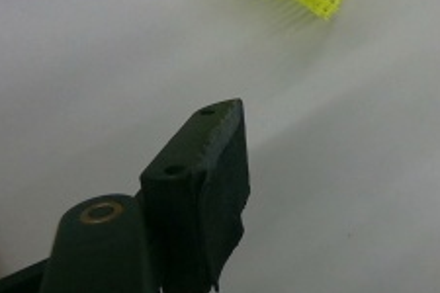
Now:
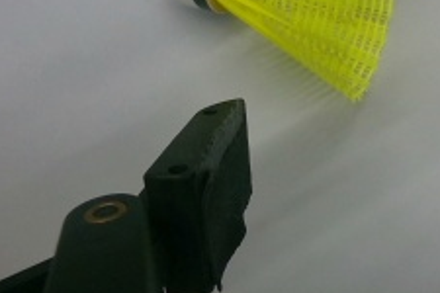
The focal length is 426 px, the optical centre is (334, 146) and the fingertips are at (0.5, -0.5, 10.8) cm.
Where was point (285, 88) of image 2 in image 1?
[259, 15]
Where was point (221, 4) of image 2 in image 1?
out of view
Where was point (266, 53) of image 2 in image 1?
out of view
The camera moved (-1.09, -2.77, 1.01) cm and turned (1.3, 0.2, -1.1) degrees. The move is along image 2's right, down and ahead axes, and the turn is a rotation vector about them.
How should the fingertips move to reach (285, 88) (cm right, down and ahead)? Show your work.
Same point in image 1: (259, 15)
Lens distortion: small
Without the rotation = (259, 15) rotated by (-1.3, -0.2, 1.1) degrees = (260, 24)
Shift in y = 24 - 88 = -64 px
Pixels from centre = 24 - 146 = -122 px
Depth = (focal length × move down - pixels from centre × move ahead) / shift = (426 × (-2.77) - (-122) × 1.01) / (-64) = (-1180.02 - (-123.22)) / (-64) = -1056.8 / (-64) = 16.5 cm
Right of the camera = (x - centre x) × depth / focal length = (285 - 334) × 16.5 / 426 = -1.9 cm
Down from the camera = (y - centre y) × depth / focal length = (88 - 146) × 16.5 / 426 = -2.2 cm
Offset = (right, down, depth) - fingertips = (-1.9, -2.2, 16.5) - (0.5, -0.5, 10.8) = (-2.4, -1.7, 5.7) cm
Between the fingers? no
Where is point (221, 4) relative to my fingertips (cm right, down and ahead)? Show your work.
Same point in image 1: out of view, so can't triangulate
Depth ≈ 14.7 cm
Right of the camera = (x - centre x) × depth / focal length = (221 - 334) × 14.7 / 426 = -3.9 cm
Down from the camera = (y - centre y) × depth / focal length = (4 - 146) × 14.7 / 426 = -4.9 cm
Offset = (right, down, depth) - fingertips = (-3.9, -4.9, 14.7) - (0.5, -0.5, 10.8) = (-4.4, -4.4, 3.9) cm
Between the fingers? no
